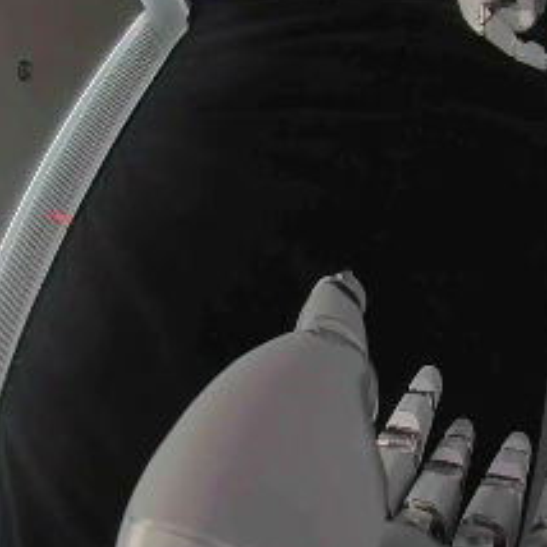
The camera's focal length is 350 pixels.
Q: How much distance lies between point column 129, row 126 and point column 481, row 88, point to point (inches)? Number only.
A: 50.3
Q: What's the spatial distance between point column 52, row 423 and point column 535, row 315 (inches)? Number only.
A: 48.2
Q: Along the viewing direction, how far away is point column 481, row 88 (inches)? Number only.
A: 30.4
